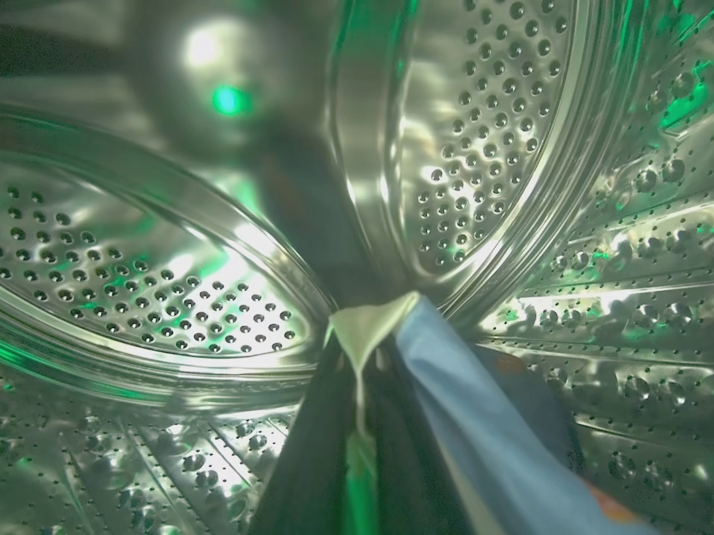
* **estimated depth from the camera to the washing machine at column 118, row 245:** 27.3 cm
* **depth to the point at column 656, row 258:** 22.0 cm
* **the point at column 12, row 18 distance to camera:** 17.0 cm
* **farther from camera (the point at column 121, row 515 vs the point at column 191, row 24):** the point at column 121, row 515
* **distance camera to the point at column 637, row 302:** 22.5 cm
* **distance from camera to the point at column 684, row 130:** 20.5 cm
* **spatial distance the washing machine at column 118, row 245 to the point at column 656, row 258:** 36.6 cm
